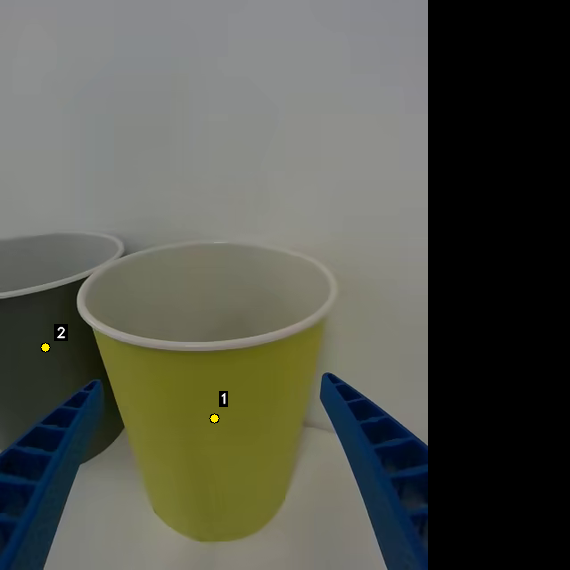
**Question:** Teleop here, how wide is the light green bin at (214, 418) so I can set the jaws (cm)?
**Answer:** 17.2

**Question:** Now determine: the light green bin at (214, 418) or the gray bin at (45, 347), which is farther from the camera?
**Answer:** gray bin

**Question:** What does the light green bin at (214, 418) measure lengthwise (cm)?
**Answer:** 27.6

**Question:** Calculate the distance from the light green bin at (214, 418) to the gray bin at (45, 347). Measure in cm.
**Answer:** 17.4

